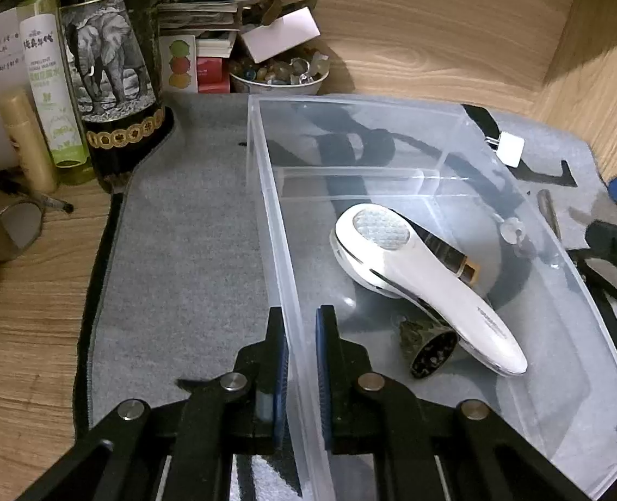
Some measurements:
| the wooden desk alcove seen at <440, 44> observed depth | 36.7 cm |
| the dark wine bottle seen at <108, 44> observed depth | 14.5 cm |
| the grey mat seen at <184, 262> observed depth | 19.9 cm |
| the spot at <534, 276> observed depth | 18.0 cm |
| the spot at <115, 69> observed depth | 16.0 cm |
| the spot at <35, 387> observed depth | 13.9 cm |
